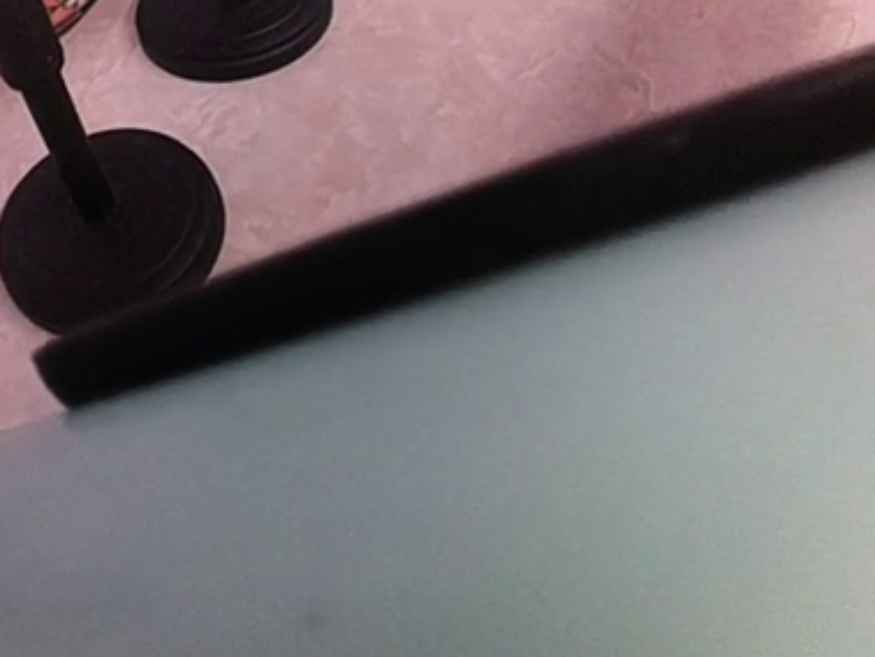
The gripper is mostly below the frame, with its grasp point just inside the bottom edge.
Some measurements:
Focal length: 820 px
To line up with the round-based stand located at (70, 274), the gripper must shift left.
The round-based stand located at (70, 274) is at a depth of 33.3 cm.
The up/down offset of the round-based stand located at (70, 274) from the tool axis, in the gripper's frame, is 7.2 cm down.
